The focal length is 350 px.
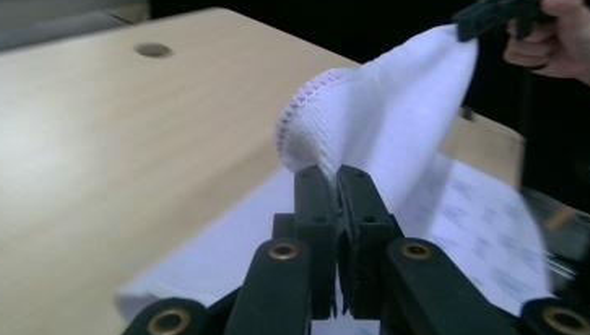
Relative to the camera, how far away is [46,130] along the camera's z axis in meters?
0.35

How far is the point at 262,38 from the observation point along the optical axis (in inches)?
24.83

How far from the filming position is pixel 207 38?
0.59 m

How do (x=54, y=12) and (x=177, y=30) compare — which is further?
(x=54, y=12)

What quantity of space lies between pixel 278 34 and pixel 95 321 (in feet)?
1.85

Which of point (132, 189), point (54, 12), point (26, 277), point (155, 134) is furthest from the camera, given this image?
point (54, 12)

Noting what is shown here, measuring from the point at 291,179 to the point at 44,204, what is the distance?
0.21m

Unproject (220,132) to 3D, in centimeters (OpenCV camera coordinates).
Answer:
(-8.4, -3.9, 39.8)

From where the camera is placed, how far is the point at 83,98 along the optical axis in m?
0.40

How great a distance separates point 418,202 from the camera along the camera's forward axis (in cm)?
36.6

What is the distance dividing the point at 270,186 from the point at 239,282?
11.0 cm

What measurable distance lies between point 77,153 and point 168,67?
204 millimetres

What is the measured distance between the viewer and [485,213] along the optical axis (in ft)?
1.22

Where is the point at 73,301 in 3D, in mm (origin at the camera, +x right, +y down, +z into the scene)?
(-144, 88, 227)

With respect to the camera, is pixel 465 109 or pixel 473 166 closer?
pixel 473 166

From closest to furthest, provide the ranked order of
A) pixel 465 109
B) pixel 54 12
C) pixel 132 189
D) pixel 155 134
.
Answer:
pixel 132 189 → pixel 155 134 → pixel 465 109 → pixel 54 12

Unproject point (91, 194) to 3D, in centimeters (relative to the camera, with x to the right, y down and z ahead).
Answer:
(-17.2, 2.3, 29.7)

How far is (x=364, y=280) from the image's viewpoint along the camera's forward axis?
0.258 ft

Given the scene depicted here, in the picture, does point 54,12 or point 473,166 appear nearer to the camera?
point 473,166

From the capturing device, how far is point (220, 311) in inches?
2.51

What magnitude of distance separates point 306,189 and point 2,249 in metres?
0.26

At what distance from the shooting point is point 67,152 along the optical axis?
1.078 feet

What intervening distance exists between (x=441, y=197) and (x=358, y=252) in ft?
1.10
